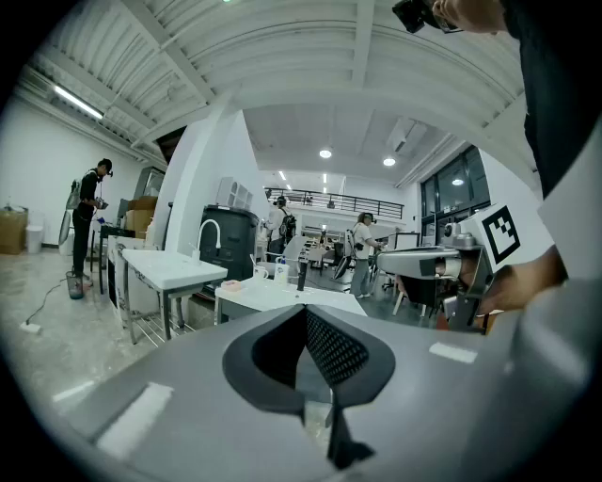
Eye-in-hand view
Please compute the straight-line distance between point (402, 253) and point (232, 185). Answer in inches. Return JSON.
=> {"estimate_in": 117.5}
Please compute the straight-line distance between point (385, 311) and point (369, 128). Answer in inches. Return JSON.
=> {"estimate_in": 226.6}
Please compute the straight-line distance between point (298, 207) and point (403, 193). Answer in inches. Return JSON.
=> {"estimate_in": 207.6}
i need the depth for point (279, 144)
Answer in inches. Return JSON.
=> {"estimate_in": 225.7}
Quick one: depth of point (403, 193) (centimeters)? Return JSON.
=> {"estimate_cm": 605.6}
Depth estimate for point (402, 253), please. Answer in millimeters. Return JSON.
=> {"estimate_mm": 155}
